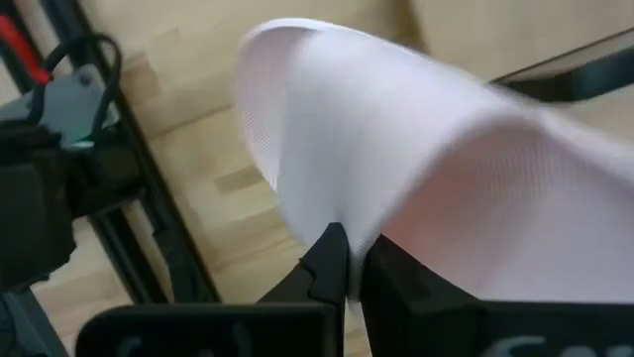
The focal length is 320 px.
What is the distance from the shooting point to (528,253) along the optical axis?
0.125 m

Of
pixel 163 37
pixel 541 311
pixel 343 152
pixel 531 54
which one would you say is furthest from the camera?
pixel 163 37

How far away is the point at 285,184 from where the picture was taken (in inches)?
5.58

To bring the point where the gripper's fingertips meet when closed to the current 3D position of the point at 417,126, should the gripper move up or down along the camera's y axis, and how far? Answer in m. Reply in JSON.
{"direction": "up", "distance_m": 0.034}

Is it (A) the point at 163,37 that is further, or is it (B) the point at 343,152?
(A) the point at 163,37

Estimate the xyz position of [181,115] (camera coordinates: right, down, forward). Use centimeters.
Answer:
(-12.5, -6.0, 28.9)

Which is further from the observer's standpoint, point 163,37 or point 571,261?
point 163,37

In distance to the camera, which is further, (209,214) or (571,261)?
(209,214)

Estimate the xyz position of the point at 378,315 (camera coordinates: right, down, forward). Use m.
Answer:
(0.013, 0.030, 0.073)

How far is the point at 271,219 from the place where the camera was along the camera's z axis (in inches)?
12.10

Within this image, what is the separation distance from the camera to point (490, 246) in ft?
0.426

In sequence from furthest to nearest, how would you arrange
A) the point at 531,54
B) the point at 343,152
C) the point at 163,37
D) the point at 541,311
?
1. the point at 163,37
2. the point at 531,54
3. the point at 343,152
4. the point at 541,311

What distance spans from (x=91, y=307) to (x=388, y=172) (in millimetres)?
384

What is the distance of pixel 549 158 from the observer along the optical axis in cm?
11.0

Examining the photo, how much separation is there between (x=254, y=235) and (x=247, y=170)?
0.065 metres

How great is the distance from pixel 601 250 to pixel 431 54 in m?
0.164

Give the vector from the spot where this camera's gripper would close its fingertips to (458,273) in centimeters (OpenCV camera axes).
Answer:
(4.7, 1.9, 2.3)

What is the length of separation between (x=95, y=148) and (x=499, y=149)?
269mm

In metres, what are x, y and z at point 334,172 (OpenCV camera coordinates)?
(0.005, -0.003, 0.110)

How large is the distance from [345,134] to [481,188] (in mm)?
61

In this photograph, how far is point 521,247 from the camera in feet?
0.412

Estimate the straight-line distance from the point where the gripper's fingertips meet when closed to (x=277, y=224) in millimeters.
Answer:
206

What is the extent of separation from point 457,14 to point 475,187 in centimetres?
15.6

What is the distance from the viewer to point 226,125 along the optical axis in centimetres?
28.9

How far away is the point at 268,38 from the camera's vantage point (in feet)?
0.476

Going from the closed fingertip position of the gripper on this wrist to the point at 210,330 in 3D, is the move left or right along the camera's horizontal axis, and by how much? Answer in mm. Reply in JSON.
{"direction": "left", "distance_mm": 22}

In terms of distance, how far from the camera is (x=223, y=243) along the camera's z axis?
315mm
